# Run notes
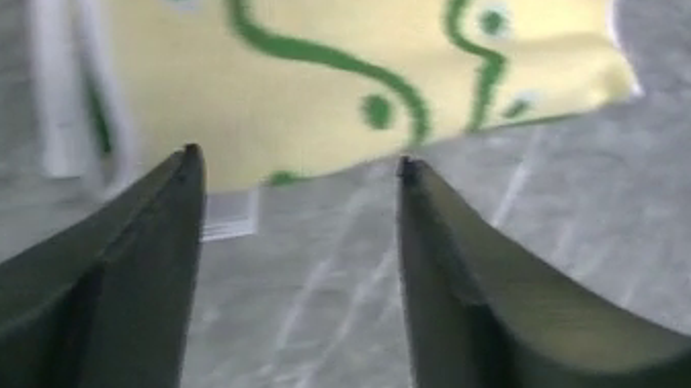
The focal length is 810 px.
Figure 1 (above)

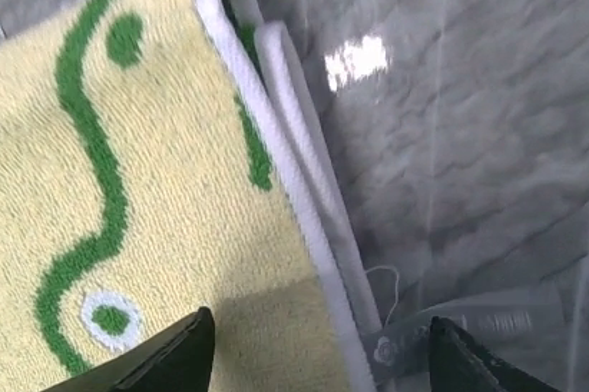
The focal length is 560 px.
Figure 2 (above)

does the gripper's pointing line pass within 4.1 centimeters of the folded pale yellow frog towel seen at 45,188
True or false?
false
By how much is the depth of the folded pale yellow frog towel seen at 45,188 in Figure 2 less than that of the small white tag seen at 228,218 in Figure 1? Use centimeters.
14.2
